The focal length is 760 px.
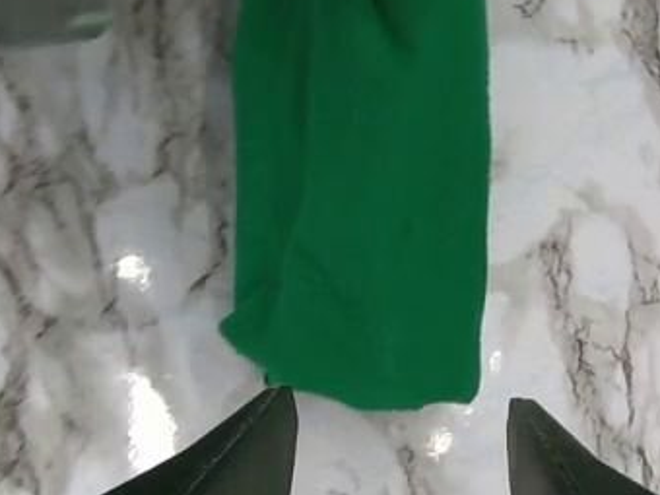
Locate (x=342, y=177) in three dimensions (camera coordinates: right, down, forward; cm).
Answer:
(0.4, -1.8, 20.2)

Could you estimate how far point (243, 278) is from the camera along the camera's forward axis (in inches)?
9.11

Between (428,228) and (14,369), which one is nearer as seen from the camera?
(428,228)

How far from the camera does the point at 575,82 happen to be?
0.918 feet

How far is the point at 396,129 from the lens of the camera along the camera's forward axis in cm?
19.8

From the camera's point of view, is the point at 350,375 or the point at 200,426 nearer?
the point at 350,375

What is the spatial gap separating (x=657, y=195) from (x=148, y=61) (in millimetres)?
191

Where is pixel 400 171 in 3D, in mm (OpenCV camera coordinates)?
(19, -19, 200)

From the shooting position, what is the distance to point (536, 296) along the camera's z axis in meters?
0.284

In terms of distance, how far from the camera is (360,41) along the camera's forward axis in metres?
0.199

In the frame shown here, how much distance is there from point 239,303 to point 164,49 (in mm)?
88

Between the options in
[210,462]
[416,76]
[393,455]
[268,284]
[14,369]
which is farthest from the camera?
[393,455]

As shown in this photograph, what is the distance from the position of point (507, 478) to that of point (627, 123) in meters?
0.146

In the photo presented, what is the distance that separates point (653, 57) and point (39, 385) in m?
0.249

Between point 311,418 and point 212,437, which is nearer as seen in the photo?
point 212,437

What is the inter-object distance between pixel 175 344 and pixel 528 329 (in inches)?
5.11

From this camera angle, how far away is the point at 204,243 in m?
0.265

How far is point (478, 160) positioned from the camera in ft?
0.661

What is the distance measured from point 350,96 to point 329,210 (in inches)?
1.17

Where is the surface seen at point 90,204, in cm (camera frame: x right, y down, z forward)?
(-7.6, -1.3, 25.9)

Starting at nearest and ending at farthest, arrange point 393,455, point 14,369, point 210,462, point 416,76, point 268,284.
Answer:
point 210,462, point 416,76, point 268,284, point 14,369, point 393,455

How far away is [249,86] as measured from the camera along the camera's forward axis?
229 mm

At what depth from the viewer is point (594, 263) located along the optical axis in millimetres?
286
